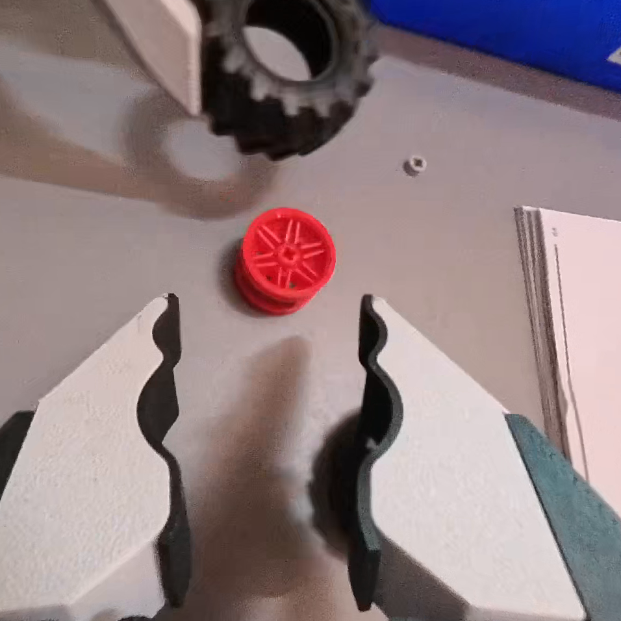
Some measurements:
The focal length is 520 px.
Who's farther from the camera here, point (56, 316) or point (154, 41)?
Point (56, 316)
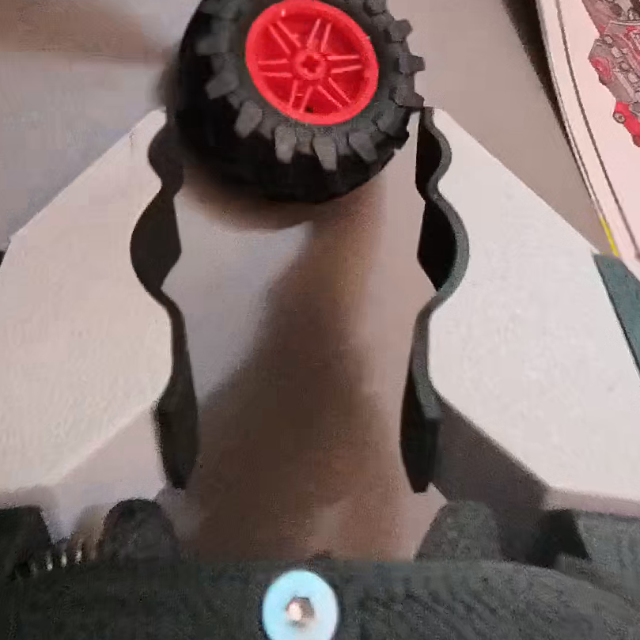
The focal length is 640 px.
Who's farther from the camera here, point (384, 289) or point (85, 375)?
Point (384, 289)
